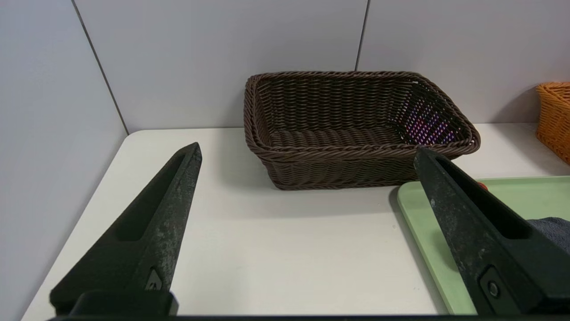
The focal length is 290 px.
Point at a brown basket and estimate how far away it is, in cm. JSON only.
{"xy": [356, 129], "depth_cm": 51.7}
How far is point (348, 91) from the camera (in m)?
0.48
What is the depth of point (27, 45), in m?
0.30
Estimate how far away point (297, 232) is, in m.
0.36
